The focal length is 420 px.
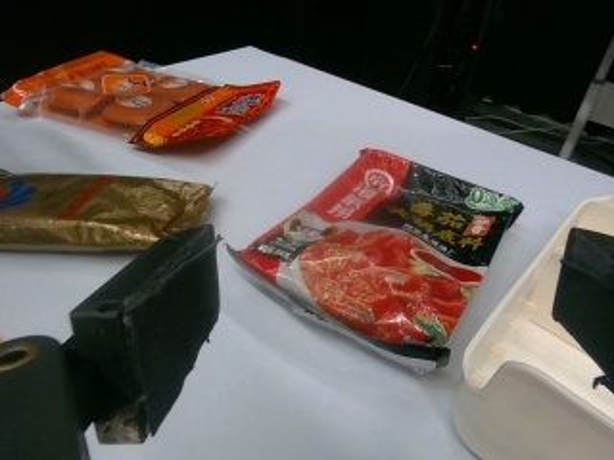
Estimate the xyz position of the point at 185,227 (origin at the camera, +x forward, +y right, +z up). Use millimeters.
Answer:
(326, -92, 2)

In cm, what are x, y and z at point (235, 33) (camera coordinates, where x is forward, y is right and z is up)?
(151.2, -25.4, 70.3)

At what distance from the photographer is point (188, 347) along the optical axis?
0.08 meters

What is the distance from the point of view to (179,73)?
1.973ft

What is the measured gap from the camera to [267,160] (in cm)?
43.0

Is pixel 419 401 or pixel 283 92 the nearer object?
pixel 419 401

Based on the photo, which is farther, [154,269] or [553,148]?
[553,148]

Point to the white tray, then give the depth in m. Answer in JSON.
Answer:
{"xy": [553, 382], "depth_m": 0.140}

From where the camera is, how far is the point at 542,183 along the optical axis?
410 mm

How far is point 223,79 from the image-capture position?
596mm

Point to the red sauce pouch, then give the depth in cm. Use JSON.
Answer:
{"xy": [380, 257], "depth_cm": 26.3}

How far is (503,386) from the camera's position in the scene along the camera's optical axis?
0.16 metres

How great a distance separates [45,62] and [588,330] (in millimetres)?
1327

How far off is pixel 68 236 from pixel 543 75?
222.9cm

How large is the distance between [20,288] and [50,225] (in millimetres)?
45

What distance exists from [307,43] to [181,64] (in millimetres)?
1078

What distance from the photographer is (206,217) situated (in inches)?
13.95

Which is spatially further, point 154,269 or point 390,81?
point 390,81

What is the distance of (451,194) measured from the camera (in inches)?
13.86
